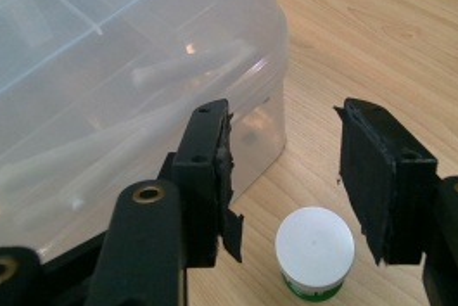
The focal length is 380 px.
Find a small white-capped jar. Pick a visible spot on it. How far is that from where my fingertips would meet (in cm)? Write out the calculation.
Where the fingertips would meet: pixel (284, 123), depth ≈ 11.2 cm
Small white-capped jar: pixel (317, 246), depth ≈ 18.9 cm
Ahead = object depth − fingertip depth = 18.9 − 11.2 = 7.7 cm
Right of the fingertips ≈ 2.2 cm
Down from the fingertips ≈ 6.6 cm
Straight-line distance = √(ahead² + right² + down²) = √(7.7² + 2.2² + 6.6²) = 10.4 cm
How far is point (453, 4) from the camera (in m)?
0.351
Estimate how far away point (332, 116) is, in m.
0.294
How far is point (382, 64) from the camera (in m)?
0.319
